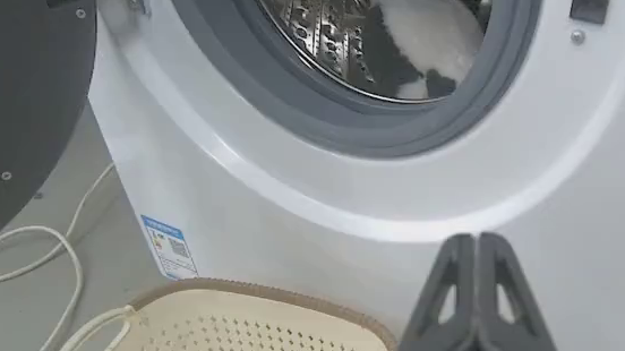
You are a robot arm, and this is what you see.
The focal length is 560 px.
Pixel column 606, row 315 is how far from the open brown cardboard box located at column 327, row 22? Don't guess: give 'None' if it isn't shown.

None

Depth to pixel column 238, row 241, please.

About 0.673 m.

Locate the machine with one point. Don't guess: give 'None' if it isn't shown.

column 421, row 189

